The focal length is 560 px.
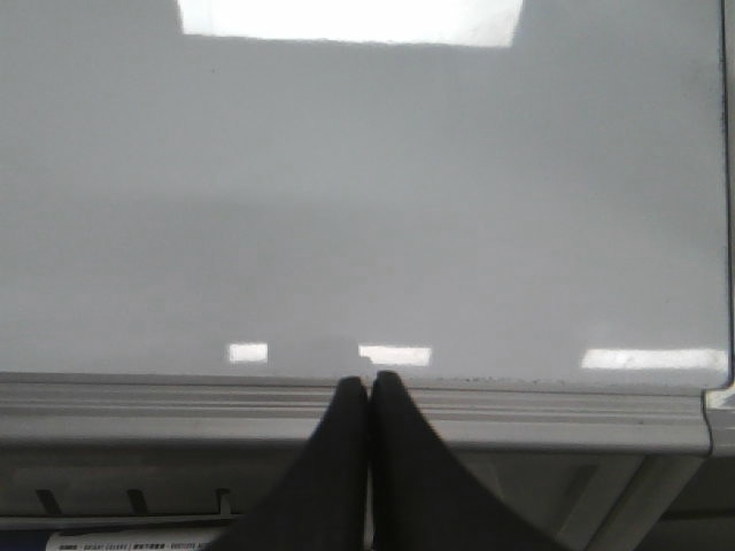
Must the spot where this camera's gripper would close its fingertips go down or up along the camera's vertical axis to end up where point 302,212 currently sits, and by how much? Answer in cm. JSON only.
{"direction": "up", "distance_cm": 4.8}

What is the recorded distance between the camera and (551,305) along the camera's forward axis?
0.186m

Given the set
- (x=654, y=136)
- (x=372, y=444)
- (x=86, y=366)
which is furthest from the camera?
(x=654, y=136)

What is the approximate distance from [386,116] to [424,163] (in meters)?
0.019

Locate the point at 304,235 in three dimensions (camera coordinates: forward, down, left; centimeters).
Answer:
(17.7, -0.9, 2.1)

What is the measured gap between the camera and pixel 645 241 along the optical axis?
189 millimetres

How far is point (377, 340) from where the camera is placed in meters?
0.179

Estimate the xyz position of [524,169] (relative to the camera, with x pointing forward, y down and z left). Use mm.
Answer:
(185, -31, -50)

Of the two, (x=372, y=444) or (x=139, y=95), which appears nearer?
(x=372, y=444)

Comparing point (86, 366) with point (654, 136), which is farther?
point (654, 136)

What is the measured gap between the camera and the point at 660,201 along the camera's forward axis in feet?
0.623

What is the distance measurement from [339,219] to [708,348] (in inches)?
5.17

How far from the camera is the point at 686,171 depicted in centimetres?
19.2

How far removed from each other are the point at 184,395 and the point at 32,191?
0.247 feet

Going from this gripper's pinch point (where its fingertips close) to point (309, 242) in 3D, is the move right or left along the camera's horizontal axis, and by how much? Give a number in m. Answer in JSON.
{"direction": "left", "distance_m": 0.021}

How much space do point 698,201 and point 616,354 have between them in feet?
0.196

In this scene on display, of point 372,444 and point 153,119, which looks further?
point 153,119

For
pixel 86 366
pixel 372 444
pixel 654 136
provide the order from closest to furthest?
pixel 372 444 < pixel 86 366 < pixel 654 136

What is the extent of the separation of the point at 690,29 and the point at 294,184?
146 mm

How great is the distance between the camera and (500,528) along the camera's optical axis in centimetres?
6.4

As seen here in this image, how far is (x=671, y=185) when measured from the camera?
19.1 centimetres

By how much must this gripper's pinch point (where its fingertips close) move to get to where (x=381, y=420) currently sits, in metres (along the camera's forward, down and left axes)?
(-0.024, -0.006, -0.001)

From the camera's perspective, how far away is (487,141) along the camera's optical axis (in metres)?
0.184

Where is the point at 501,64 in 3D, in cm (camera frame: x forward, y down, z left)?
(18.5, -6.5, -4.2)

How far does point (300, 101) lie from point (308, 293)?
61 millimetres

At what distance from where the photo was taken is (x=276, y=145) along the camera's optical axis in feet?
0.581

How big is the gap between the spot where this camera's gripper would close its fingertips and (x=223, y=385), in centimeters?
6.9
